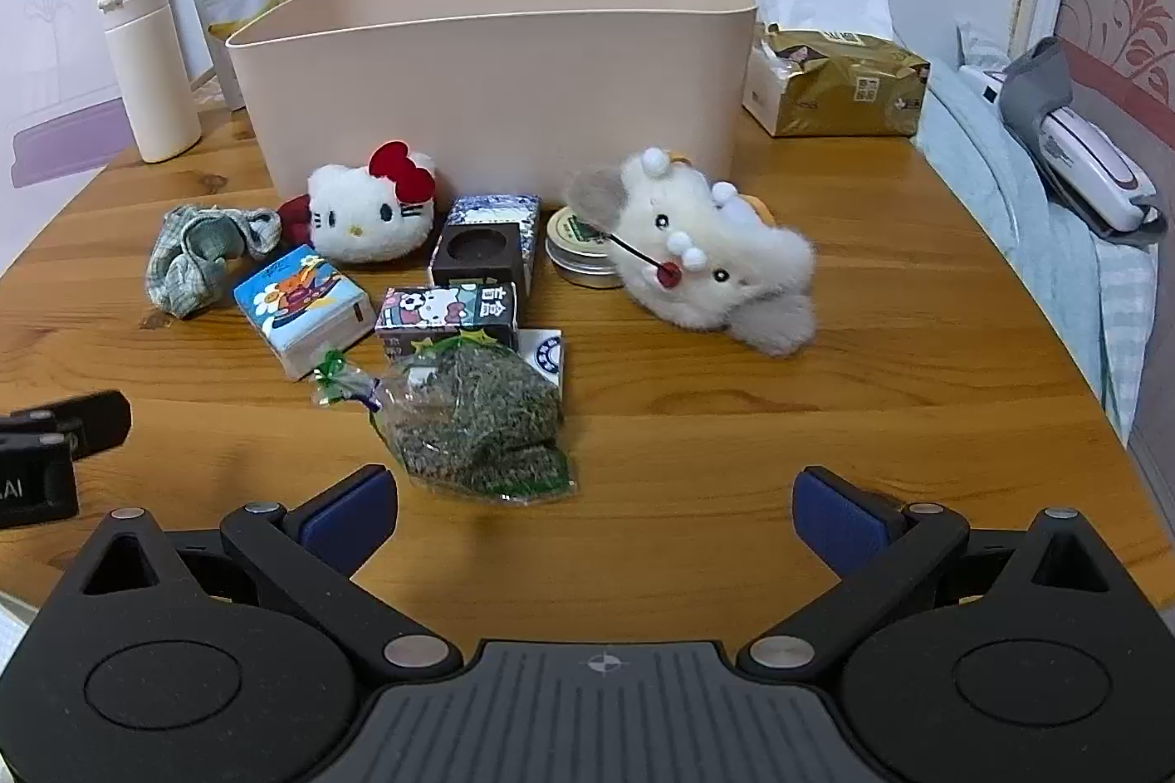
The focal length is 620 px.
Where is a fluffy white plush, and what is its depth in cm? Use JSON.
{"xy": [709, 252], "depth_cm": 24.1}
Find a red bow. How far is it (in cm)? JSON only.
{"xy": [417, 183], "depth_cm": 27.9}
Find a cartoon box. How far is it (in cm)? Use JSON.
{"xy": [447, 314], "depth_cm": 21.9}
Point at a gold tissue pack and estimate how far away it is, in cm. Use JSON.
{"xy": [842, 90], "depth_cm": 39.6}
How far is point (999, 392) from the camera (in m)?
0.239
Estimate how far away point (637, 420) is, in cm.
23.3
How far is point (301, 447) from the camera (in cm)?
22.0
